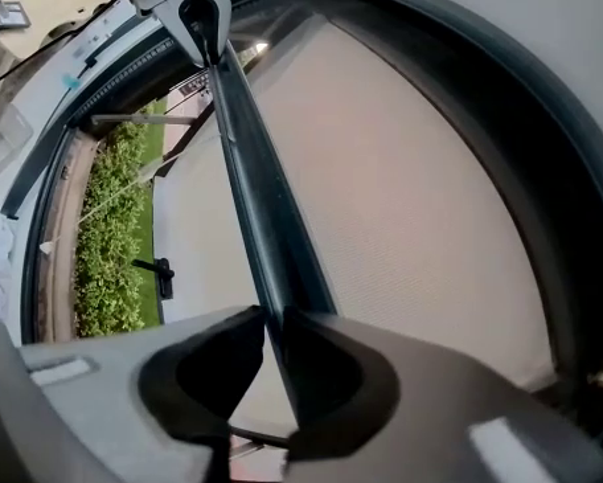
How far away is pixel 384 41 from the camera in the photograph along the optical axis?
21.9 centimetres

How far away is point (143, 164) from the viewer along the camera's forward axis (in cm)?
402.7

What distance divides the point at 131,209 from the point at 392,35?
5076mm

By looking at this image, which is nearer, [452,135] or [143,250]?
[452,135]

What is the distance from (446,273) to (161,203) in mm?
785

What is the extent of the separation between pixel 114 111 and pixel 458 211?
0.81 metres

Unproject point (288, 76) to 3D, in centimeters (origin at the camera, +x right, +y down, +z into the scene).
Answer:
(-1.9, -37.9, 36.8)

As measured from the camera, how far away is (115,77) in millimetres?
261

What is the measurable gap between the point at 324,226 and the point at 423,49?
0.29 m

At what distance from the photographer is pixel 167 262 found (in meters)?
0.55

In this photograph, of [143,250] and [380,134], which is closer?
[380,134]

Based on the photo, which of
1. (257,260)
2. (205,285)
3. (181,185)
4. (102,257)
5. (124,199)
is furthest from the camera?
(124,199)

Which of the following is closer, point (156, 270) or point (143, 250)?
point (156, 270)

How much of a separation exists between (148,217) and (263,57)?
4.86m

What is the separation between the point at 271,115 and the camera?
1.265 feet

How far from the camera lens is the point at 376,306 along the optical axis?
0.892 ft

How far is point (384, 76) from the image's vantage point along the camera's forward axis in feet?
0.89

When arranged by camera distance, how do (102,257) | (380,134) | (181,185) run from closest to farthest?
(380,134) < (181,185) < (102,257)

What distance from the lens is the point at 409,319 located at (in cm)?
25.1

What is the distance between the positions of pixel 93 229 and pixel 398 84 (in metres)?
4.51

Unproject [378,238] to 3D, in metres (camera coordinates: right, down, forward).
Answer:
(0.108, -0.002, 0.276)

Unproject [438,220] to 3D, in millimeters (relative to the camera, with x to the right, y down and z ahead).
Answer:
(180, -22, 240)

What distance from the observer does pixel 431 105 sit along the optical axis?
0.784 feet
